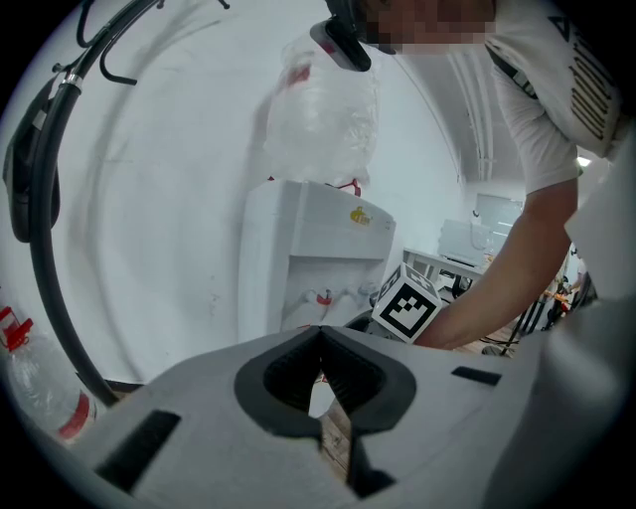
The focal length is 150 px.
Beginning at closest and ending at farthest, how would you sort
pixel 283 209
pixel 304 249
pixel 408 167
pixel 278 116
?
pixel 283 209, pixel 304 249, pixel 278 116, pixel 408 167

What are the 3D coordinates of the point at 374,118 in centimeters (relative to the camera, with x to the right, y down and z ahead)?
(13.1, -31.3, 26.8)

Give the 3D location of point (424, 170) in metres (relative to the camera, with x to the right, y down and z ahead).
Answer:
(0.897, -0.695, 1.010)

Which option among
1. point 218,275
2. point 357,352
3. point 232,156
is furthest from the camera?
point 218,275

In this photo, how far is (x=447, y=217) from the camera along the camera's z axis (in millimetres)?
1675

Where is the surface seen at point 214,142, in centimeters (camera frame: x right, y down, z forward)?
(-28.7, -30.6, 30.9)

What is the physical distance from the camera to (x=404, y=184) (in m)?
0.86

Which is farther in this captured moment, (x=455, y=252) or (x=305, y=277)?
(x=455, y=252)

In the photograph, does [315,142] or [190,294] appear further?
[190,294]

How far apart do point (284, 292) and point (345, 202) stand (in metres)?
0.16

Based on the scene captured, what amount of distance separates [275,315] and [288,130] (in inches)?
13.17

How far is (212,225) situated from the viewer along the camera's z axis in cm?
35.7

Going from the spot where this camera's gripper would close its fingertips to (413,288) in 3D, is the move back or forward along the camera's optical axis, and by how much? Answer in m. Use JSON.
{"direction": "forward", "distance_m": 0.049}

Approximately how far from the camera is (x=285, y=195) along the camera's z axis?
0.17 meters

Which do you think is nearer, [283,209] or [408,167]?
[283,209]

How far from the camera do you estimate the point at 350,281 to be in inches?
12.69

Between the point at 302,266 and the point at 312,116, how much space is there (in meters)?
0.27

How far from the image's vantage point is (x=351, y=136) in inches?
9.81

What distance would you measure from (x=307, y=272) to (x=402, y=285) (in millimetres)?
149

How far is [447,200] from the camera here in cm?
155.6

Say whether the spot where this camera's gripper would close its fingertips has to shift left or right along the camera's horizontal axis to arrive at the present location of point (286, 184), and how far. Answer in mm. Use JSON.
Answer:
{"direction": "left", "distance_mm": 46}

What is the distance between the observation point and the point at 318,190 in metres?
0.19

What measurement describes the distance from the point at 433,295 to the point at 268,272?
213 millimetres

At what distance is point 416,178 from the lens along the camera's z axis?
0.95 metres

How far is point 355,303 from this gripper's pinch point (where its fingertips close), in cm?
26.5

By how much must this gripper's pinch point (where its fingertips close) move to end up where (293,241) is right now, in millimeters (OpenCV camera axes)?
(-40, -69, 83)

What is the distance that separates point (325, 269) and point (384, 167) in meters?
0.75
